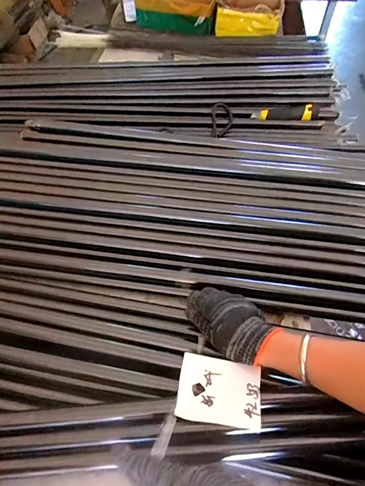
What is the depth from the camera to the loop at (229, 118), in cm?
80.0
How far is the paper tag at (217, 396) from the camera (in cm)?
41.1
